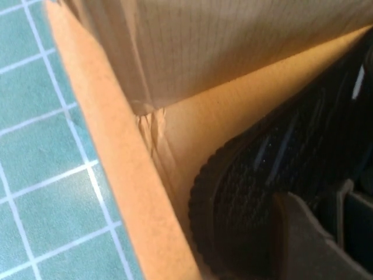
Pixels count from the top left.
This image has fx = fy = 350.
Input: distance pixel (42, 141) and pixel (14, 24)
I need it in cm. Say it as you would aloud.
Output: nine centimetres
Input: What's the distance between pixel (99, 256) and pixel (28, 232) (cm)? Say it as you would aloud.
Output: five centimetres
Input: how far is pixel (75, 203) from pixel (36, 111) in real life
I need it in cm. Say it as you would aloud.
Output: seven centimetres
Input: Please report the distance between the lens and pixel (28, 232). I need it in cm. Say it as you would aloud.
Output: twenty-two centimetres
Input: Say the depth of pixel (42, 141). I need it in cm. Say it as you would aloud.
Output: twenty-three centimetres
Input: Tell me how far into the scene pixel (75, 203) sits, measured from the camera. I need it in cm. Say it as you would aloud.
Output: twenty-two centimetres
